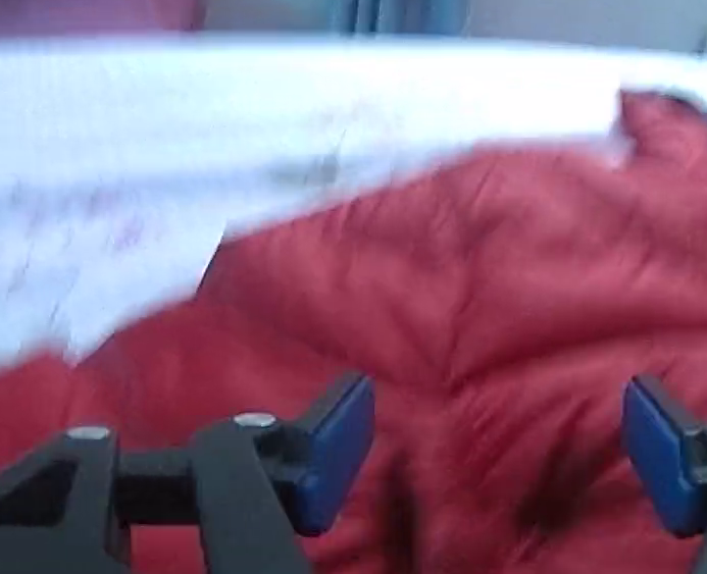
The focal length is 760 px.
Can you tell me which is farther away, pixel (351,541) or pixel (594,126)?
pixel (594,126)
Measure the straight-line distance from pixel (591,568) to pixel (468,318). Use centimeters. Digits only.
8.8
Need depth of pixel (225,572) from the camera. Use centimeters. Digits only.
7.4
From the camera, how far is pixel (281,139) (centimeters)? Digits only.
34.9
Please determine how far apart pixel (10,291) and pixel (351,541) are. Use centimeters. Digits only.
17.1
